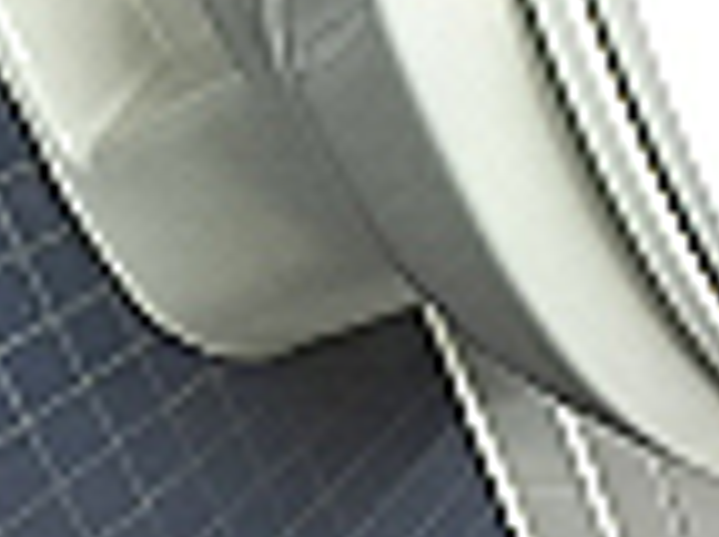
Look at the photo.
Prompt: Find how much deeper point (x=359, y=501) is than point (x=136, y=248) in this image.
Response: Approximately 18.4 centimeters.

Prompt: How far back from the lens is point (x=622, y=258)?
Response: Approximately 35.2 centimeters.

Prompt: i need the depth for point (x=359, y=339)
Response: Approximately 85.4 centimeters.

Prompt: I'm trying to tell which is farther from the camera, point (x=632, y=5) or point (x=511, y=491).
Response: Point (x=511, y=491).

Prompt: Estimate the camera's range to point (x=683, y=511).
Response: Approximately 87.5 centimeters.

